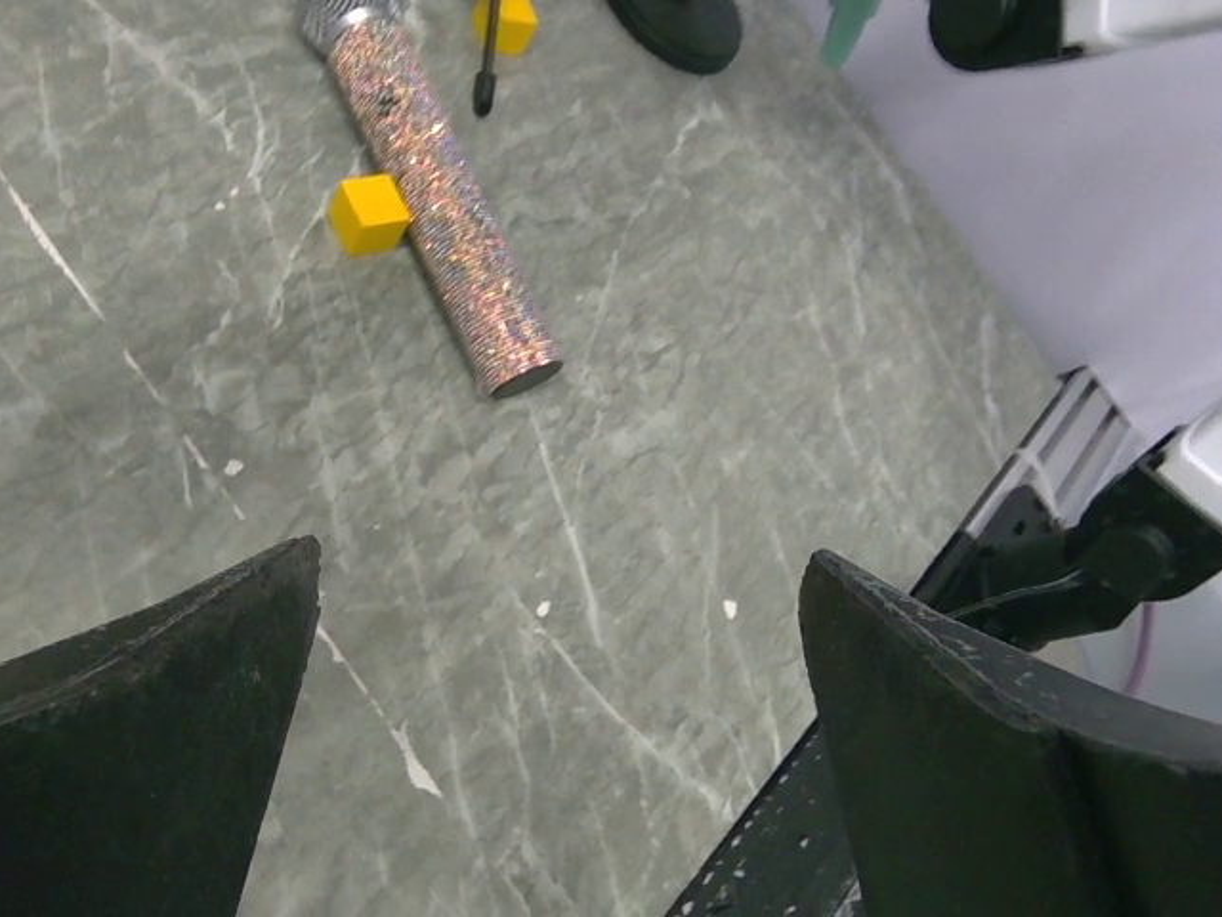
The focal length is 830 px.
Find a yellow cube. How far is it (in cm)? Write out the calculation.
Position in the image: (371, 218)
Opposite edges: (352, 178), (385, 249)
Size in the image = √((385 − 352)² + (249 − 178)²) = 78 px
True size ≈ 3.4 cm
Depth = focal length × true size ÷ size in the image = 830 × 3.4 ÷ 78 = 36.2 cm
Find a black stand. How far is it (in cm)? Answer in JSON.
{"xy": [669, 37], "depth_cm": 54.9}
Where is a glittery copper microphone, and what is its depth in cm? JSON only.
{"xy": [501, 323], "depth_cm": 37.0}
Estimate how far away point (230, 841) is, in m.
0.113
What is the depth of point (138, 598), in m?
0.292
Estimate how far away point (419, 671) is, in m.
0.333
